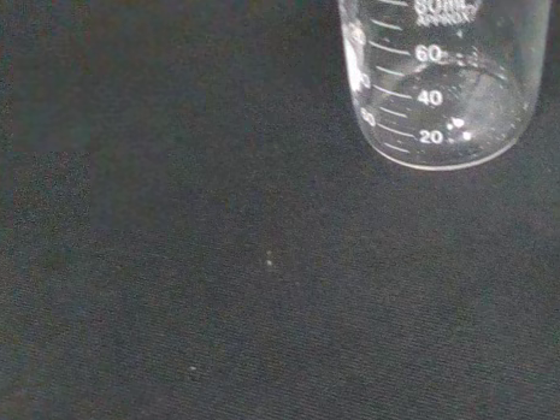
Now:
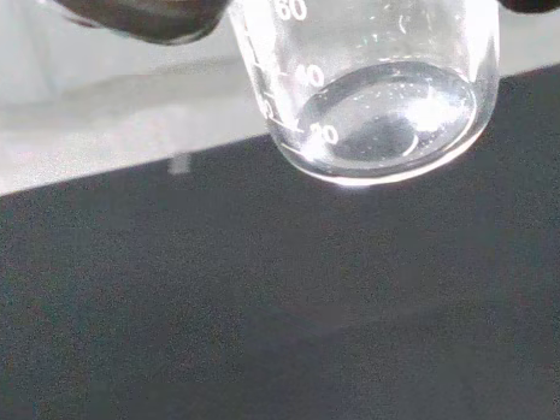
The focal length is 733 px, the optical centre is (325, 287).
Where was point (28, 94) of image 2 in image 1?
out of view
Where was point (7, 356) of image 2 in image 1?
out of view
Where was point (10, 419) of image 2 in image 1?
out of view
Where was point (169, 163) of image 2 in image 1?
out of view
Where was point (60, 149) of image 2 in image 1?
out of view
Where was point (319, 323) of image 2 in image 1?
out of view
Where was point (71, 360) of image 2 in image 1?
out of view
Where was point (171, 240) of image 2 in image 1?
out of view
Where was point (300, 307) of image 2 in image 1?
out of view
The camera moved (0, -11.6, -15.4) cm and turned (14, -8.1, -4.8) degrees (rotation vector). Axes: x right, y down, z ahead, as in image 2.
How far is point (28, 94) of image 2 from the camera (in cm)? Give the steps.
Match in image 1: out of view, so can't triangulate
Estimated depth ≈ 95.8 cm
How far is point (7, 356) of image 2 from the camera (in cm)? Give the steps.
Match in image 1: out of view, so can't triangulate
Estimated depth ≈ 54.8 cm
